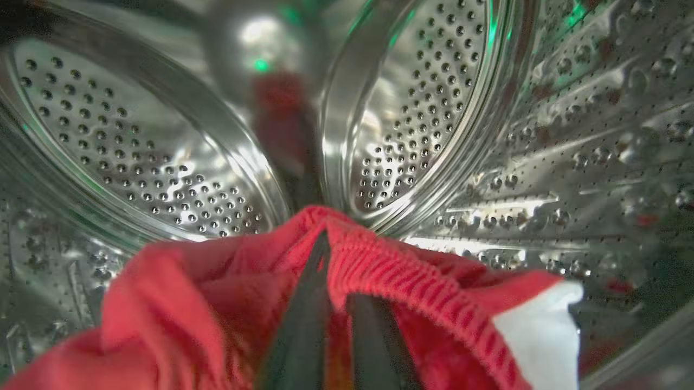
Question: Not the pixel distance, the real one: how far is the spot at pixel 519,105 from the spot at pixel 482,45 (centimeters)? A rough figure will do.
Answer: 6cm

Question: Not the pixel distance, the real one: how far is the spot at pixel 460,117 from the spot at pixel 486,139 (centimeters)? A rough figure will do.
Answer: 3cm

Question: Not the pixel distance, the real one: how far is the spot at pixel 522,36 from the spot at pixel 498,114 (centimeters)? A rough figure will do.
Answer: 7cm

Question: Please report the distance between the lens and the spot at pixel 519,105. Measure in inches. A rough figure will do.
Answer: 9in

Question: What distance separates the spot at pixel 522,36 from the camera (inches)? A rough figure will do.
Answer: 9in

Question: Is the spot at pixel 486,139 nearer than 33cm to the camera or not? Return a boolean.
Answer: true

